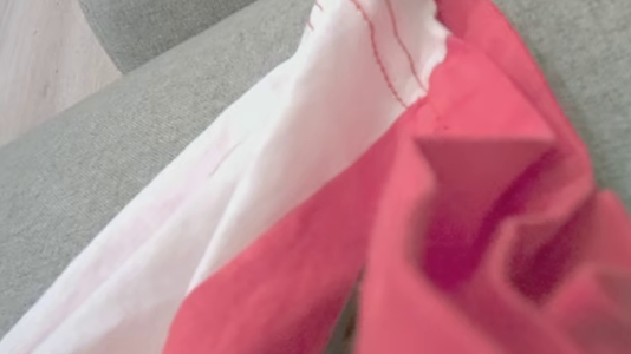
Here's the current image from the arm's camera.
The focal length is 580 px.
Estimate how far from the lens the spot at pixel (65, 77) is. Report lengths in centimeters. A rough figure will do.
Maybe 104 cm.
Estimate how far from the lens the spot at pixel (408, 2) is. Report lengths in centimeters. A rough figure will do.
Maybe 12 cm.
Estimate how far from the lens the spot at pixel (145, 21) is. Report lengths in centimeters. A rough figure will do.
Maybe 34 cm.
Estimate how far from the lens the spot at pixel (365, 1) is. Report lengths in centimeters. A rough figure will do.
Maybe 12 cm.
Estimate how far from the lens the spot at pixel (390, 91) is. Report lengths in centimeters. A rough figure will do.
Maybe 12 cm.
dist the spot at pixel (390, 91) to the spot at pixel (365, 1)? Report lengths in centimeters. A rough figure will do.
Close to 2 cm.
